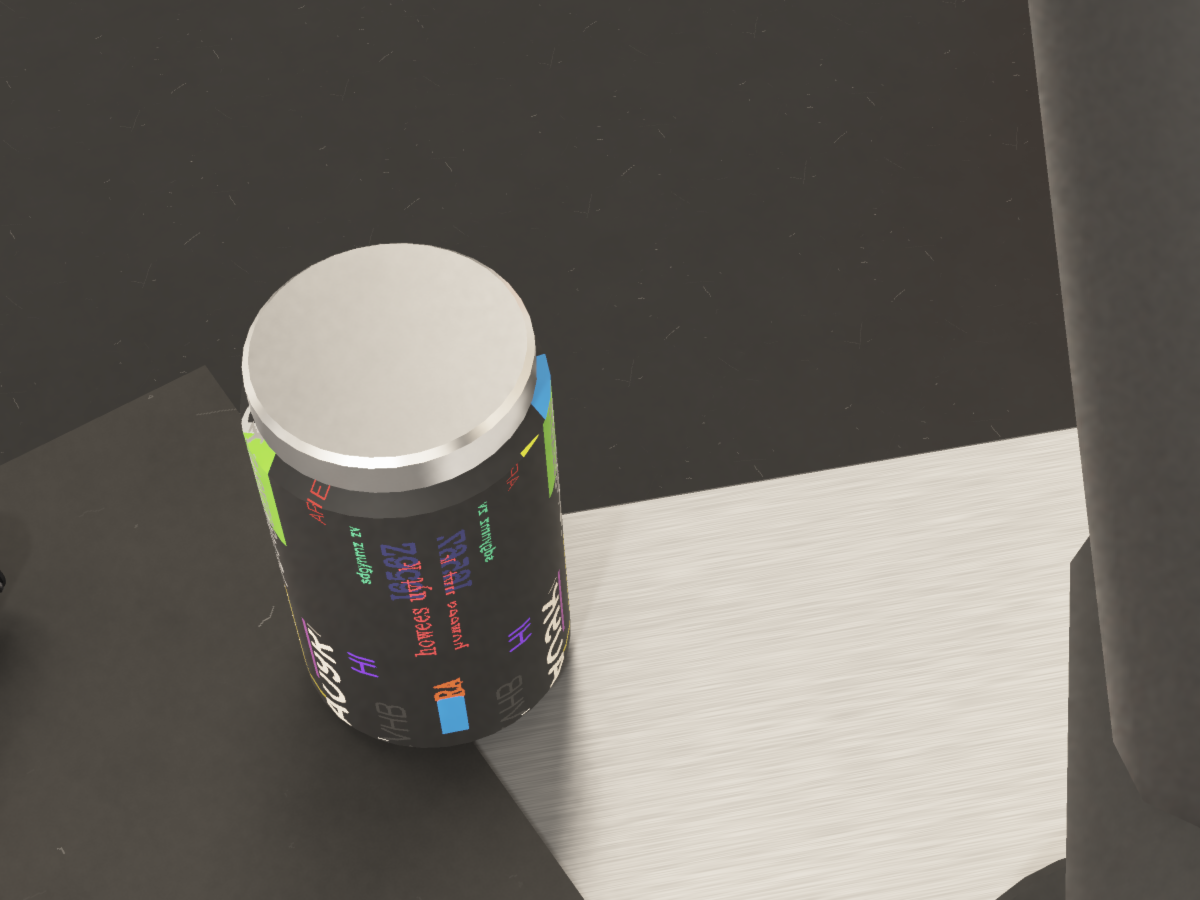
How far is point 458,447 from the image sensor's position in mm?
576

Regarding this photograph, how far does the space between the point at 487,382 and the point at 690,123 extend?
1.640 m

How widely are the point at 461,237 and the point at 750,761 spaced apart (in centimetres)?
146.5

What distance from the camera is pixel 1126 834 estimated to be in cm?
43.4

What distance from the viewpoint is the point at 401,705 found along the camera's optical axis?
0.666 metres

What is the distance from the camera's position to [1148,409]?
0.328 meters

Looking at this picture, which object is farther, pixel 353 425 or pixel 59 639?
pixel 59 639

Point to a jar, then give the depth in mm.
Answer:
(411, 490), 585 mm

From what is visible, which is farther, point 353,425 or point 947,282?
point 947,282

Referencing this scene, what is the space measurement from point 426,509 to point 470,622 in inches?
2.36

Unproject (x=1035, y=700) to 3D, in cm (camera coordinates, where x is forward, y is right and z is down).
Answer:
(69.7, 14.1, 8.1)

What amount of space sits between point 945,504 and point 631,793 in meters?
0.156

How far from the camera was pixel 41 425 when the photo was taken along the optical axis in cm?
198.2

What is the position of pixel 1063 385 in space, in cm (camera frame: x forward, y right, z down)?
(196.9, 42.4, -5.9)

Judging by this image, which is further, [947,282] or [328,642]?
[947,282]

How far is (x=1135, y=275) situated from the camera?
30.6cm

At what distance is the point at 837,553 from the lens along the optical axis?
2.410ft

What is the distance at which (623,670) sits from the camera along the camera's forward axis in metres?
0.709
